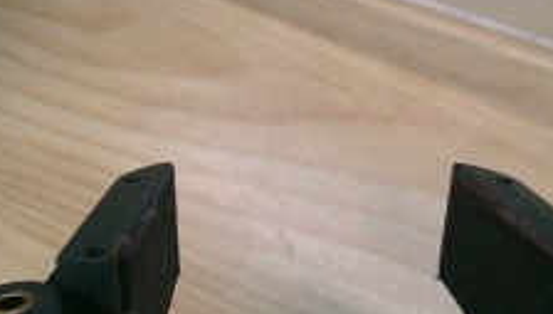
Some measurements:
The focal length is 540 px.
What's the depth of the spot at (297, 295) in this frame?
140 millimetres

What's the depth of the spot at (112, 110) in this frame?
182 millimetres

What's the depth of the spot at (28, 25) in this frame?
210 millimetres

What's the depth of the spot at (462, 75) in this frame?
178 millimetres

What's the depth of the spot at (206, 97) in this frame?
181 millimetres

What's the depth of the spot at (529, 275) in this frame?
77 millimetres

